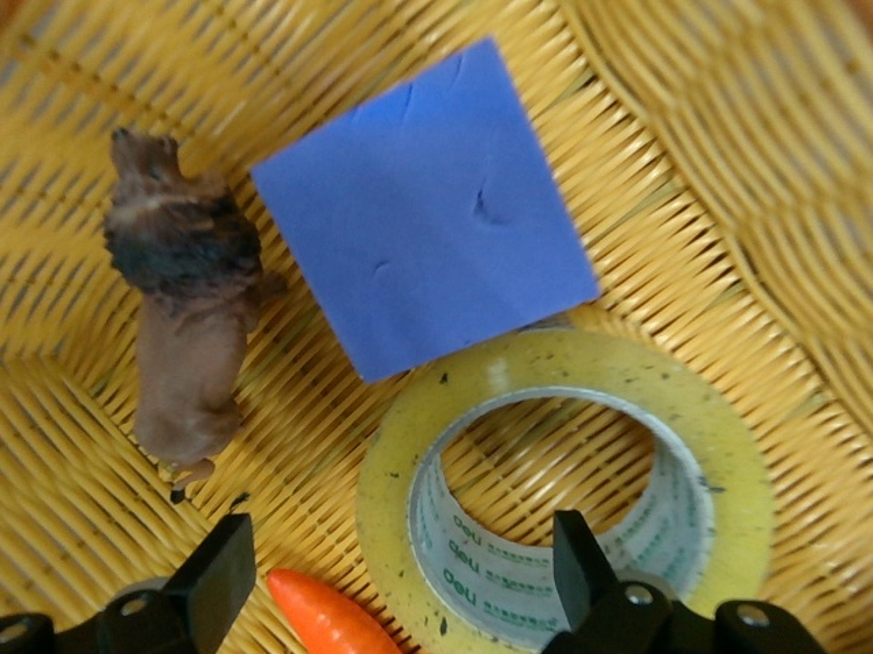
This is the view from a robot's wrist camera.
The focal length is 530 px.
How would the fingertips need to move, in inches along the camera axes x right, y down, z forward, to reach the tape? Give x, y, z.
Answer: 0.8, 0.9, 0.1
